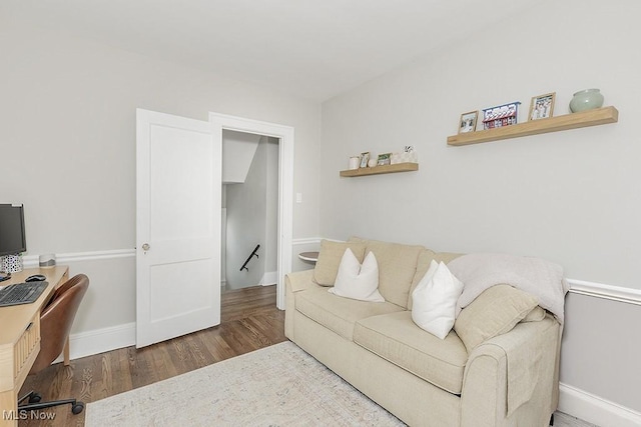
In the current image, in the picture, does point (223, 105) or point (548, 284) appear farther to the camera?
point (223, 105)

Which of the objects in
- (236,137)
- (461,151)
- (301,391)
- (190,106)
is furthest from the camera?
(236,137)

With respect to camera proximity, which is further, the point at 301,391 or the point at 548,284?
the point at 301,391

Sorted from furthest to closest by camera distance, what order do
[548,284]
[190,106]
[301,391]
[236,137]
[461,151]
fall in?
[236,137] > [190,106] > [461,151] > [301,391] > [548,284]

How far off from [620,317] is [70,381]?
3.60m

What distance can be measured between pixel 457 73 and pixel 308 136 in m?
1.94

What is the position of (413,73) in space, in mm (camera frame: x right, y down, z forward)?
(872, -1320, 2896)

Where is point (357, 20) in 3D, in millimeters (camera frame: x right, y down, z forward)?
(271, -1434, 2281)

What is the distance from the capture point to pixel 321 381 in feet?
7.38

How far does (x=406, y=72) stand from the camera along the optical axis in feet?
9.73

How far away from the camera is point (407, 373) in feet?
5.82

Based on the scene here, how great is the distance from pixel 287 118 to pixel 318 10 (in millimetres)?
1680

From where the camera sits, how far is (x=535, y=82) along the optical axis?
208cm

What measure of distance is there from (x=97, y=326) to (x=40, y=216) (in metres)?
1.03

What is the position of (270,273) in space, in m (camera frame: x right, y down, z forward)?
(-0.80, 0.97, 4.95)

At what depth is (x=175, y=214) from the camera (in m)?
2.91

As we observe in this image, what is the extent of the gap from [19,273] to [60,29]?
1.91 meters

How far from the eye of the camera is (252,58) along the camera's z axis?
114 inches

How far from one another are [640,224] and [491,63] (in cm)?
143

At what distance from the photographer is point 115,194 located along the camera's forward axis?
274 cm

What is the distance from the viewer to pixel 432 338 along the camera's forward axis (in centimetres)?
178

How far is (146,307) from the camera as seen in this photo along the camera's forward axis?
2.76 meters
